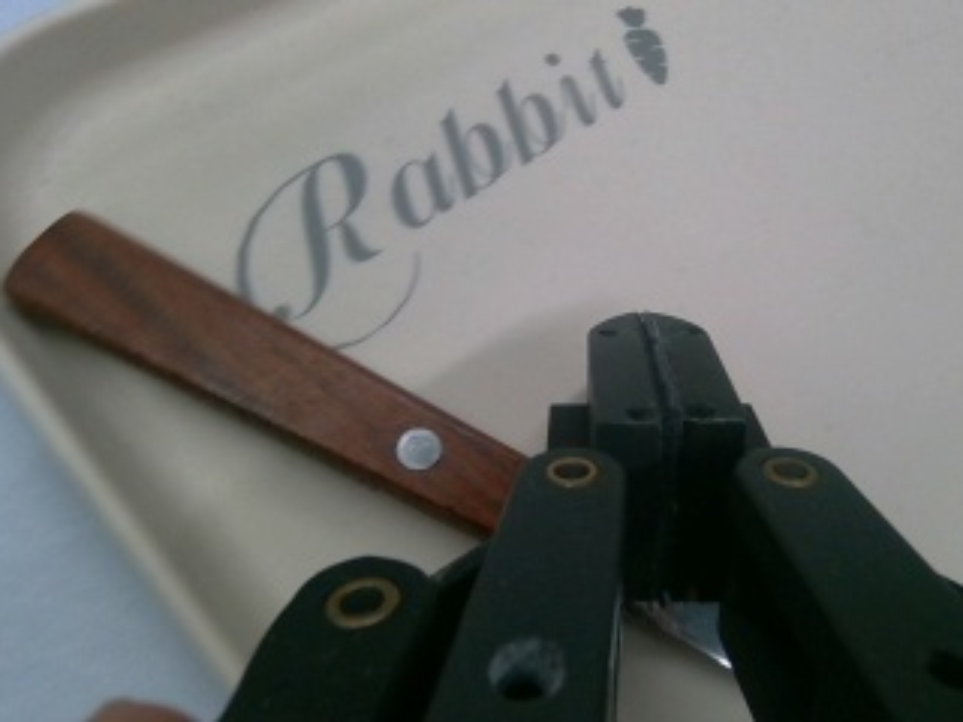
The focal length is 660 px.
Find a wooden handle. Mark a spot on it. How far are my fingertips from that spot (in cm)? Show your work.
Where the fingertips would meet: pixel (633, 372), depth ≈ 11.2 cm
Wooden handle: pixel (88, 281), depth ≈ 9.4 cm
Forward = object depth − fingertip depth = 9.4 − 11.2 = -1.8 cm
Right of the fingertips ≈ -8.0 cm
Down from the fingertips ≈ -1.4 cm
Total distance = √(forward² + right² + down²) = √((-1.8)² + (-8.0)² + (-1.4)²) = 8.3 cm
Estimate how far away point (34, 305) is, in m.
0.092
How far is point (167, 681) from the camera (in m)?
0.090
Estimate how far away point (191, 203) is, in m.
0.108
